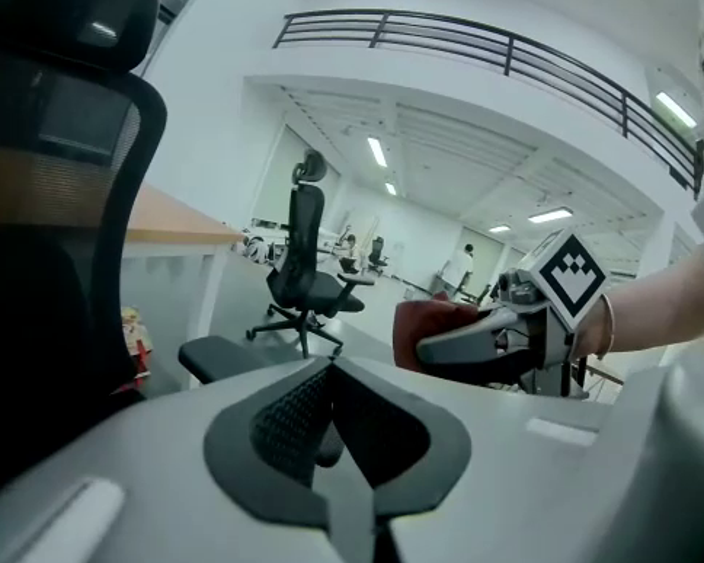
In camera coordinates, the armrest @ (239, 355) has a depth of 28 cm.
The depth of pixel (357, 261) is 529 cm.
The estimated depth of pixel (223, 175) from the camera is 260 cm.
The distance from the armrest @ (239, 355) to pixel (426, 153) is 414 cm.
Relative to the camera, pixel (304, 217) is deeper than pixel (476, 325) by 86 cm.
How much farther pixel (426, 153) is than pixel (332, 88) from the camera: 137 cm.
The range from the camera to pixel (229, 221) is 312 cm.
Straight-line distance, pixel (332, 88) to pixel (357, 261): 374 cm.
